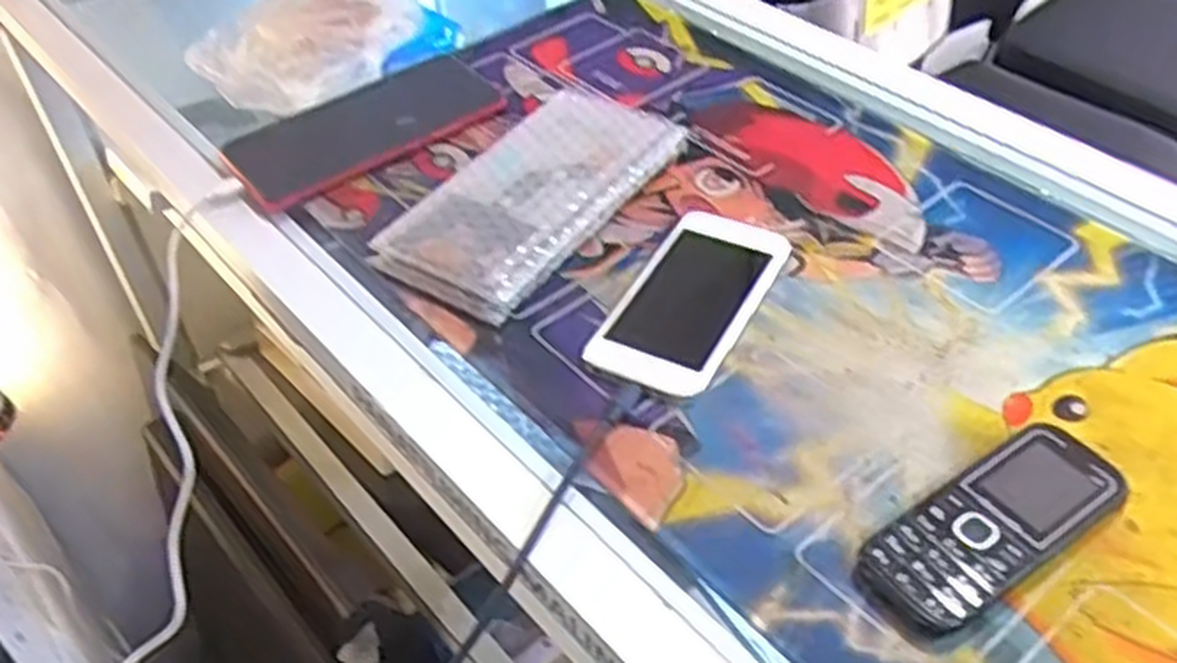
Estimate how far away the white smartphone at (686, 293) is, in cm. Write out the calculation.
Opposite edges: (739, 221), (636, 385)
Actual size across the line of sight ~ 9.4 cm
Size in pixels = sqrt((739 - 636)**2 + (385 - 221)**2) = 194 px
Focal length ~ 1020 px
Distance = focal length * actual size / size in pixels = 1020 * 9.4 / 194 = 49.4 cm
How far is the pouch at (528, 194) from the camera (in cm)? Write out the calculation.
Opposite edges: (425, 292), (622, 103)
Actual size across the line of sight ~ 14.8 cm
Size in pixels = sqrt((622 - 425)**2 + (292 - 103)**2) = 273 px
Distance = focal length * actual size / size in pixels = 1020 * 14.8 / 273 = 55.3 cm
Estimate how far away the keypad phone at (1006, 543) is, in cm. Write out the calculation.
Opposite edges: (885, 615), (1098, 454)
Actual size across the line of sight ~ 10.4 cm
Size in pixels = sqrt((1098 - 885)**2 + (615 - 454)**2) = 267 px
Distance = focal length * actual size / size in pixels = 1020 * 10.4 / 267 = 39.7 cm
